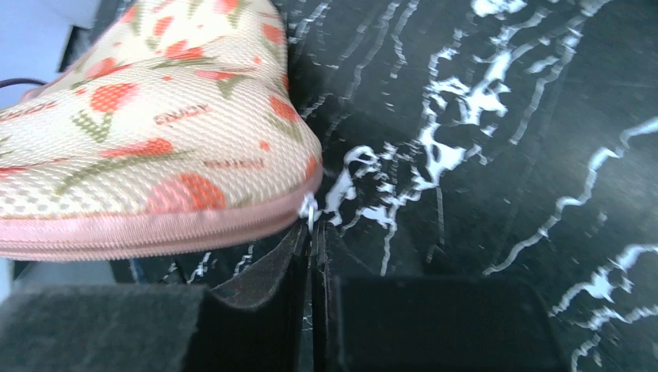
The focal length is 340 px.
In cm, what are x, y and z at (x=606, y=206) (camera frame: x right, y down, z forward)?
(11.5, 0.8, 14.1)

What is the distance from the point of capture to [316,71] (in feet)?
0.811

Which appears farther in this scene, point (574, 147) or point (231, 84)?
point (231, 84)

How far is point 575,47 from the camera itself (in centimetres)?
15.3

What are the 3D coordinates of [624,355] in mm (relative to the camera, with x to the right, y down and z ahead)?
(116, 67, 133)

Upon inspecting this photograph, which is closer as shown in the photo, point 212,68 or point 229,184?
point 229,184

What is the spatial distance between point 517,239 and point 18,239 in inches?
7.73

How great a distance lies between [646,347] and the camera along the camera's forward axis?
130mm

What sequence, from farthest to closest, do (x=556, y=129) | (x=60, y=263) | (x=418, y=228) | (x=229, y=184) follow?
(x=60, y=263)
(x=418, y=228)
(x=556, y=129)
(x=229, y=184)

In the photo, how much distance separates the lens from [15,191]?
11.4 cm

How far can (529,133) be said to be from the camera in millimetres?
161

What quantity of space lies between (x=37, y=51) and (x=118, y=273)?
46.6 centimetres

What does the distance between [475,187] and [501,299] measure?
15.2cm

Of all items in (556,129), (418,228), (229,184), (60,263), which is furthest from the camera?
(60,263)

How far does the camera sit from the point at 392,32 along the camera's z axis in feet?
0.695

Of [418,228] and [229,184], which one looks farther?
[418,228]

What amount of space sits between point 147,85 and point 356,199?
130 millimetres

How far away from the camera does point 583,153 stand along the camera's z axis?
147 mm

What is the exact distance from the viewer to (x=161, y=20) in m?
0.261

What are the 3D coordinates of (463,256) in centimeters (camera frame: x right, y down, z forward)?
(6.8, 3.6, 17.4)

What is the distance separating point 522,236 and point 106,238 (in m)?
0.171

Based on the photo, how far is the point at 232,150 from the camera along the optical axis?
0.142 metres

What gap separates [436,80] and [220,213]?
138 millimetres
